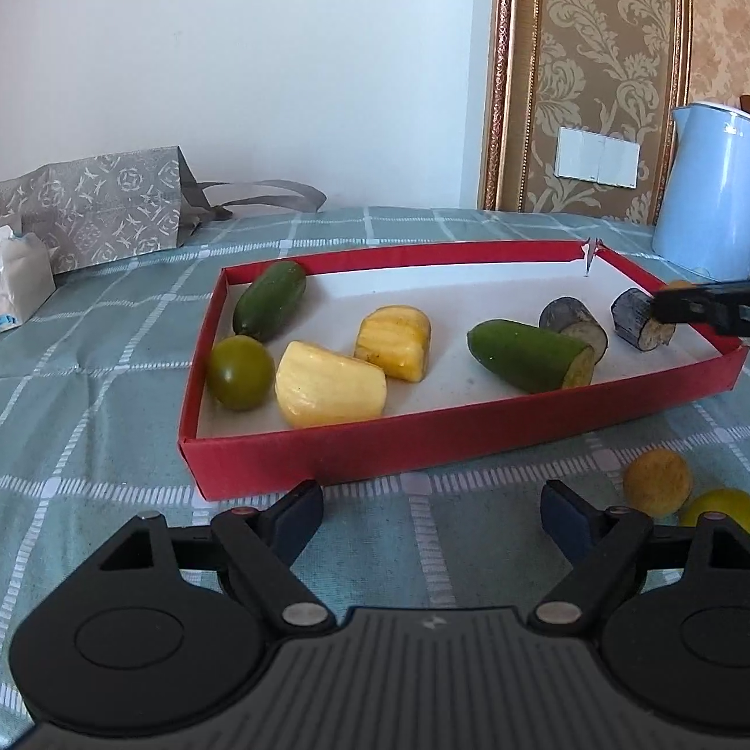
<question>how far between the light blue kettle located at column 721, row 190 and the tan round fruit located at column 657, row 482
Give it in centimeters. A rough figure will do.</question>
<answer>I'd say 47 cm.</answer>
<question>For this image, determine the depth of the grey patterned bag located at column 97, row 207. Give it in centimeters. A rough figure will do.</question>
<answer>The depth is 34 cm.</answer>
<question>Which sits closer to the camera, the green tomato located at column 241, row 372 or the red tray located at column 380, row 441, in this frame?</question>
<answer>the red tray</answer>
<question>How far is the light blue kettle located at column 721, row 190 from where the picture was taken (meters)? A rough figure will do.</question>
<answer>The light blue kettle located at column 721, row 190 sits about 0.41 m away.</answer>
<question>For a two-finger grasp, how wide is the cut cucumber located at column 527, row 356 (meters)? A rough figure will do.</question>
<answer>Somewhere near 0.03 m.</answer>
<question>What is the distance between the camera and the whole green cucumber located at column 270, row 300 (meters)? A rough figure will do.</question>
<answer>Its depth is about 0.25 m.</answer>
